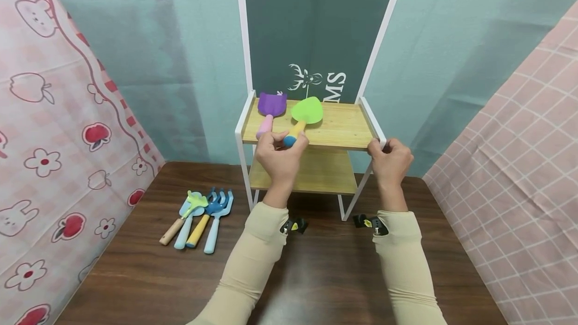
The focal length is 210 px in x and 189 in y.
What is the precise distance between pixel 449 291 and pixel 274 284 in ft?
1.441

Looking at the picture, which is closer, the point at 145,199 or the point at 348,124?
the point at 348,124

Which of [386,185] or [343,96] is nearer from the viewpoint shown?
[386,185]

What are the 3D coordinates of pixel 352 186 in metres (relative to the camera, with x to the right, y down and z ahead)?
(0.172, 0.070, 0.579)

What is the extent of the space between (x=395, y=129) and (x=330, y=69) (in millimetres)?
306

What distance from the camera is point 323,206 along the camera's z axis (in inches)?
27.69

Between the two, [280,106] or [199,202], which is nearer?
[280,106]

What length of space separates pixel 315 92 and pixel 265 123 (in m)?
0.238

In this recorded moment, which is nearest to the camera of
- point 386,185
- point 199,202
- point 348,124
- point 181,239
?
point 386,185

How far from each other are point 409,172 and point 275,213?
2.383 feet

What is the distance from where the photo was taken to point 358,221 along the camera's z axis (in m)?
0.435

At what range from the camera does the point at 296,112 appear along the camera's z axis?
472 mm

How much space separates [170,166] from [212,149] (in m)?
0.178

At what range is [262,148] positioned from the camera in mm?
350

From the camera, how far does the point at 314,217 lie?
0.669m

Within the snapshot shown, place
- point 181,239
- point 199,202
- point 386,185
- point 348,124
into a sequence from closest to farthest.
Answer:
point 386,185, point 348,124, point 181,239, point 199,202

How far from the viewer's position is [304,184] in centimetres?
56.8

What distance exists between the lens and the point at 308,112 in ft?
1.553

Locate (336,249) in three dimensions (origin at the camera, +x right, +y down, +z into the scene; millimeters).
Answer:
(132, 268, 596)

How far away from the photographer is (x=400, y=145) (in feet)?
1.303

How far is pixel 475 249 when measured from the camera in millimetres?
607

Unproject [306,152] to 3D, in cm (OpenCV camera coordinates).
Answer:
(5.3, -3.6, 65.3)

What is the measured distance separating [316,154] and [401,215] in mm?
326
